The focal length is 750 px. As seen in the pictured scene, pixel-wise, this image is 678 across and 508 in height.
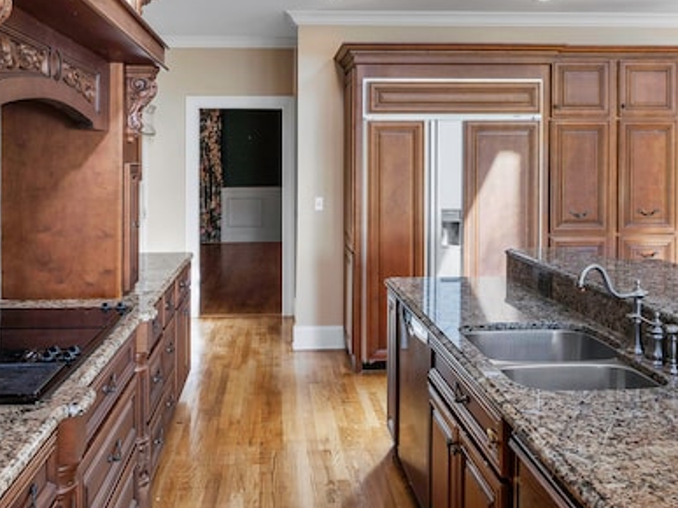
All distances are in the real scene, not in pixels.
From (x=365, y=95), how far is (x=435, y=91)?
0.48 metres

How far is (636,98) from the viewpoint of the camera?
5.41 m

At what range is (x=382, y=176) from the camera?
516 cm

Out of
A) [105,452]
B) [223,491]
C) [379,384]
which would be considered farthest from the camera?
[379,384]

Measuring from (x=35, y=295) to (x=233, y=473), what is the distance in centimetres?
119

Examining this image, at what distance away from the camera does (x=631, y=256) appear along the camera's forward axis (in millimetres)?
5478

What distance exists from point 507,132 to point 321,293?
72.4 inches

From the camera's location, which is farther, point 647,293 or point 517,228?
point 517,228

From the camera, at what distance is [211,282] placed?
884cm

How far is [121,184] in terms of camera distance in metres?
3.05

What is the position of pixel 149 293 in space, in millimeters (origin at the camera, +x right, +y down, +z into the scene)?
(-807, 168, 3182)

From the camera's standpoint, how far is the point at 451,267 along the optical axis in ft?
17.1

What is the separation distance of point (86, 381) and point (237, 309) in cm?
551

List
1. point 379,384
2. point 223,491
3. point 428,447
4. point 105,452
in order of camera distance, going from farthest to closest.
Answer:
point 379,384
point 223,491
point 428,447
point 105,452

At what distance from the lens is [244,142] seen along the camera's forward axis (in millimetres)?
12069

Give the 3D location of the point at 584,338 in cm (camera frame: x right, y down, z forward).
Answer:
(82, 28, 254)

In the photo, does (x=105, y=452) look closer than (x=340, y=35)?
Yes

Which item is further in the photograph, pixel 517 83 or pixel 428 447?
pixel 517 83

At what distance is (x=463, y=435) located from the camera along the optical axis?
2143 millimetres

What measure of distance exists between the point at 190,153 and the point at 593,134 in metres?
3.46

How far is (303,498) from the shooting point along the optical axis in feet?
10.4

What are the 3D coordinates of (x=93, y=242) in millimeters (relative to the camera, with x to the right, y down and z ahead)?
(-998, -46, 3028)

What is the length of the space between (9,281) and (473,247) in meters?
3.17
